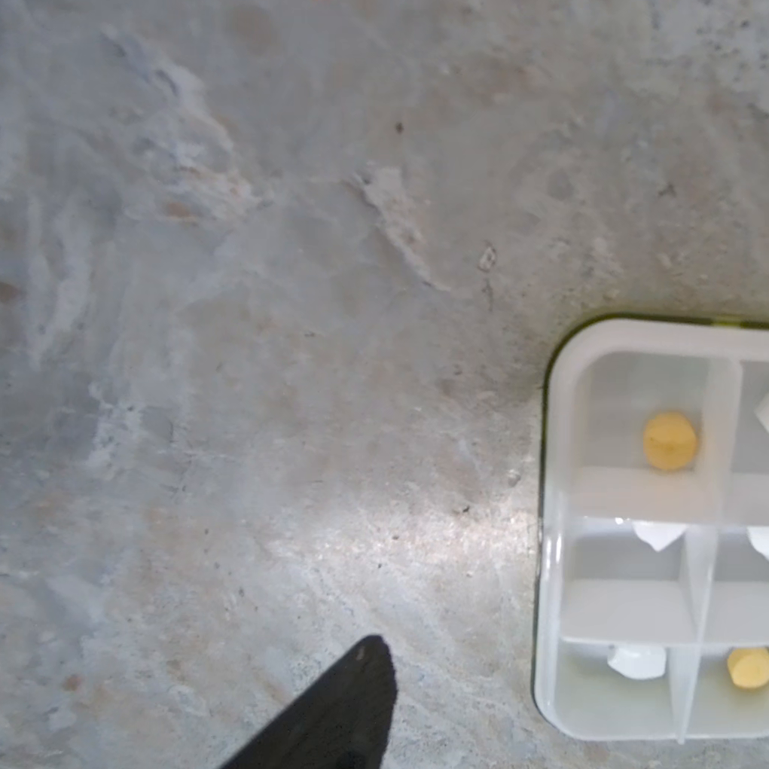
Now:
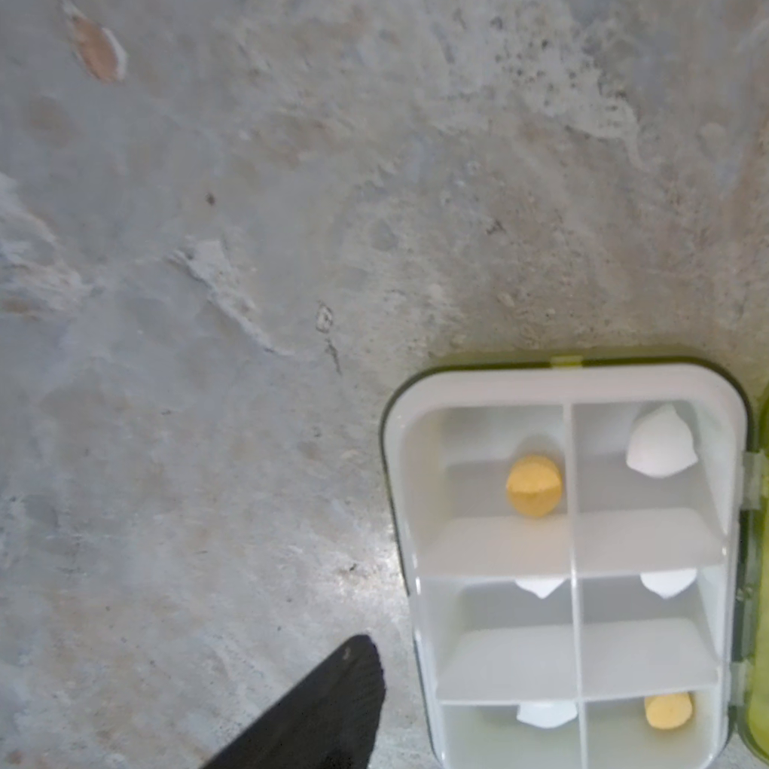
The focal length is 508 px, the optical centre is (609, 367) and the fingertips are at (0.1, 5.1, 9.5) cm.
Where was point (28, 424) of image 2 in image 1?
[163, 332]
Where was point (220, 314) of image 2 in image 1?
[385, 242]
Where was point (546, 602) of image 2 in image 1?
[658, 555]
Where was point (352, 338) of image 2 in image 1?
[511, 281]
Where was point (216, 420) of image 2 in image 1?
[359, 348]
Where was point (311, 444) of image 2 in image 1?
[449, 381]
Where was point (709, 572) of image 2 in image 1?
out of view
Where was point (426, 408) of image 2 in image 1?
[605, 349]
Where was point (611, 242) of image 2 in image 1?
out of view
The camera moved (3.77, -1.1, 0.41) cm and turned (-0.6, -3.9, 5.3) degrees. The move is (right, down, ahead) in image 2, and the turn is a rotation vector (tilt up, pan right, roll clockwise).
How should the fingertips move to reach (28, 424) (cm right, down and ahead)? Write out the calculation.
Match in image 1: (163, 332)
Lens distortion: small
Without the rotation = (163, 332) rotated by (0.6, 3.9, -5.3) degrees = (219, 366)
Disparity in x = 219 − 28 = 191 px
Pixels from centre = 219 − 609 = -390 px
Depth = (focal length × move right − pixels from centre × move ahead) / disparity = (508 × 3.77 − (-390) × 0.41) / 191 = (1915.16 − (-159.9)) / 191 = 2075.06 / 191 = 10.9 cm
Right of the camera = (x − centre x) × depth / focal length = (28 − 609) × 10.9 / 508 = -12.5 cm
Down from the camera = (y − centre y) × depth / focal length = (424 − 367) × 10.9 / 508 = 1.2 cm
From the fingertips = (right, down, depth) − fingertips = (-12.5, 1.2, 10.9) − (0.1, 5.1, 9.5) = (-12.6, -3.9, 1.4) cm
Between the fingers? no
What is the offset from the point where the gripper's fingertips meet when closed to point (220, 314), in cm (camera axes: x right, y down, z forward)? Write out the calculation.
Match in image 1: (385, 242)
Lens distortion: small
Without the rotation = (385, 242) rotated by (0.6, 3.9, -5.3) degrees = (414, 259)
Disparity in x = 414 − 220 = 194 px
Pixels from centre = 414 − 609 = -195 px
Depth = (focal length × move right − pixels from centre × move ahead) / disparity = (508 × 3.77 − (-195) × 0.41) / 194 = (1915.16 − (-79.95)) / 194 = 1995.11 / 194 = 10.3 cm
Right of the camera = (x − centre x) × depth / focal length = (220 − 609) × 10.3 / 508 = -7.9 cm
Down from the camera = (y − centre y) × depth / focal length = (314 − 367) × 10.3 / 508 = -1.1 cm
From the fingertips = (right, down, depth) − fingertips = (-7.9, -1.1, 10.3) − (0.1, 5.1, 9.5) = (-8.0, -6.2, 0.8) cm
Between the fingers? no
